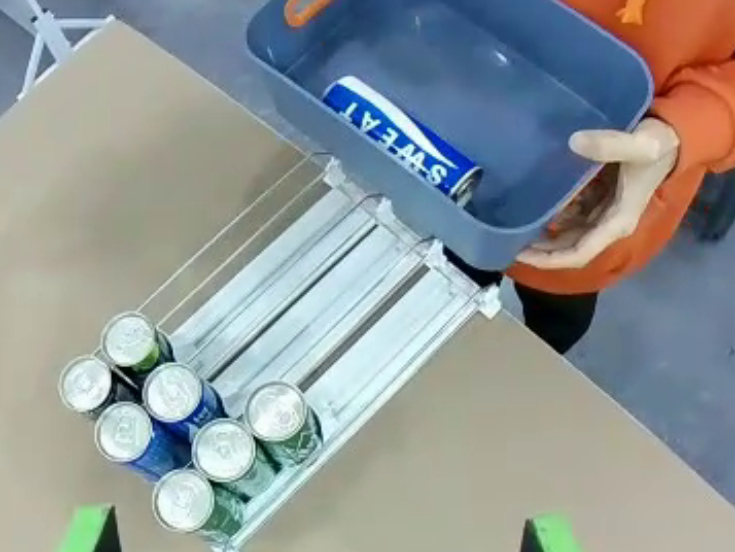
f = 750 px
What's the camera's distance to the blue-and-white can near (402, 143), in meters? 0.55 m or so.
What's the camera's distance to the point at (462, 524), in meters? 0.68 m or so.
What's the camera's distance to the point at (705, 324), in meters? 1.69 m or so.
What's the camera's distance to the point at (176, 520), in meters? 0.55 m or so.
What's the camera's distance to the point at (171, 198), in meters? 0.84 m or so.
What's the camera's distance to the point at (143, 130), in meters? 0.88 m or so.
